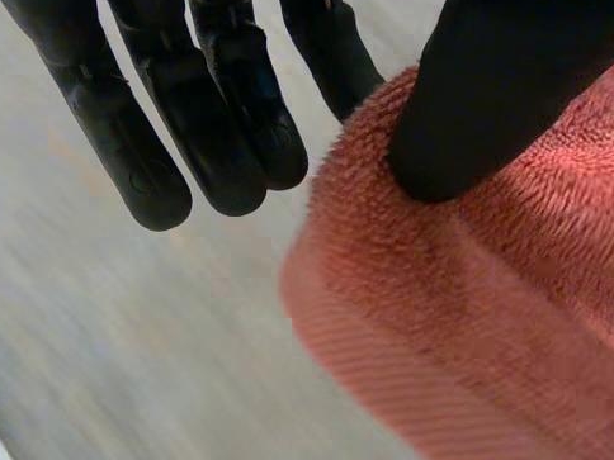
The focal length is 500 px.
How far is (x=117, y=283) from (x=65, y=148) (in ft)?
0.538

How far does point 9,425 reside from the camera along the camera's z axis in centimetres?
49.4

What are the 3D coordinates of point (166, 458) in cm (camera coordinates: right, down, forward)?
(-14.0, 22.9, 49.6)

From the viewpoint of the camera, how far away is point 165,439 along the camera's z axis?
1.638 ft

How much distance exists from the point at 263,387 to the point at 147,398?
4.65 inches

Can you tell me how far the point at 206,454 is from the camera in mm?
498

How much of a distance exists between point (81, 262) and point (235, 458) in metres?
0.258

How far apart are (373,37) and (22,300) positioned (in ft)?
1.607

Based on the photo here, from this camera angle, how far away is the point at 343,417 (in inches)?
20.09

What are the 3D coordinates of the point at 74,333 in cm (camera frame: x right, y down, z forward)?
(-24.3, 10.8, 51.2)

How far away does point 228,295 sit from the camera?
20.67 inches

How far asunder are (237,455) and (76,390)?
0.177 metres

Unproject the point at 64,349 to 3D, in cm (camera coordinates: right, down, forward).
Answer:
(-25.2, 12.4, 50.9)

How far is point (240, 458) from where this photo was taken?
49.9 centimetres

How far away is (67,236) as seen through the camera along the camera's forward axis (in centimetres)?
52.8

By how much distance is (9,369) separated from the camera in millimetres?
504

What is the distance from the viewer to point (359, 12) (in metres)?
0.590

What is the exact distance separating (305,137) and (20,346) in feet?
1.230
